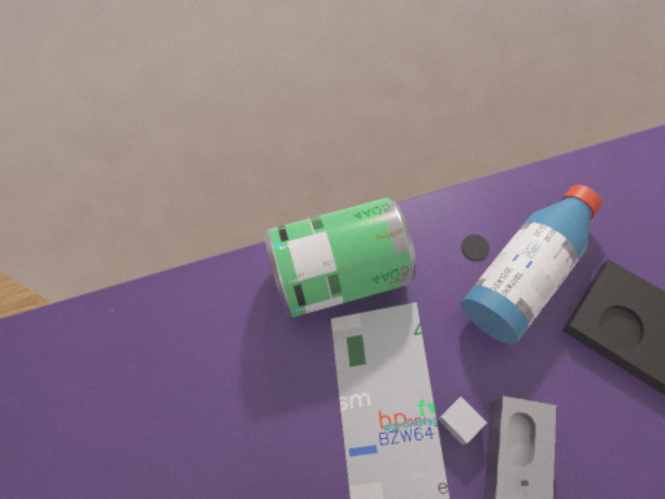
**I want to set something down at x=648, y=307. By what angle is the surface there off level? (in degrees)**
0

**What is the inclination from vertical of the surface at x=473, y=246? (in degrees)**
90

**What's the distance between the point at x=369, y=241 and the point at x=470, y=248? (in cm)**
11.9

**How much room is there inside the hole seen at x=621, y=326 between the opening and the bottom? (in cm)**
0.6

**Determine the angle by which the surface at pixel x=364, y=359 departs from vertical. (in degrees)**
74

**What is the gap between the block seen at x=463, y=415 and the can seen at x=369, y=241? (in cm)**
9.6

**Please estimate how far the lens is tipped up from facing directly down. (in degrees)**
22

